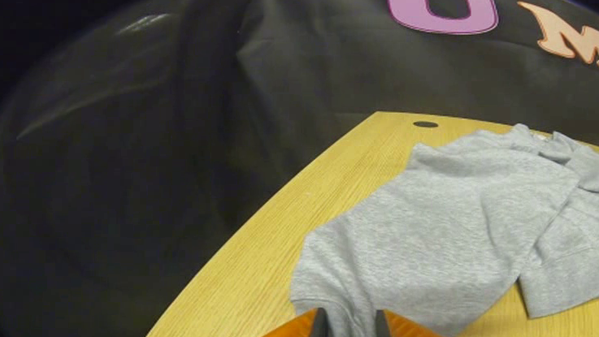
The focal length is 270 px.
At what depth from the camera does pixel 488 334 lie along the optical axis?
8.7 cm

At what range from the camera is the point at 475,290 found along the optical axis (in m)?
0.110

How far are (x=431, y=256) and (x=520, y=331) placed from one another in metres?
0.085

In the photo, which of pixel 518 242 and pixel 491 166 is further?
pixel 491 166

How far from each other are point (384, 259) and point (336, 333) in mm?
64

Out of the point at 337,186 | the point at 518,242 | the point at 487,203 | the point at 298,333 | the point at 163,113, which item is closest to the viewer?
the point at 298,333

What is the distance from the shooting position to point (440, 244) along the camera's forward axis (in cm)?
15.0

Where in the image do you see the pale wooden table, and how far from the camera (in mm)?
(257, 266), 173 mm

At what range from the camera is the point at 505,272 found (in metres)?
0.113

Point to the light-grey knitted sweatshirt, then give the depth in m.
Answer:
(452, 242), 0.149 m

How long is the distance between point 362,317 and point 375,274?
33 mm

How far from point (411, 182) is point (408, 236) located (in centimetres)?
8.0

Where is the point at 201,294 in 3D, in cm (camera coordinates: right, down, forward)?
(-7.4, 9.4, 15.4)

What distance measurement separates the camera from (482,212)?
16.8cm

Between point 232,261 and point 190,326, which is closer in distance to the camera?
point 190,326

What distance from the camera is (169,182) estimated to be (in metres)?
0.537

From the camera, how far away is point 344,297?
4.94 inches

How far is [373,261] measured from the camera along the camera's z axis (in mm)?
148

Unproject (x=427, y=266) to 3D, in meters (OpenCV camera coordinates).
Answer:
(0.079, 0.068, 0.135)
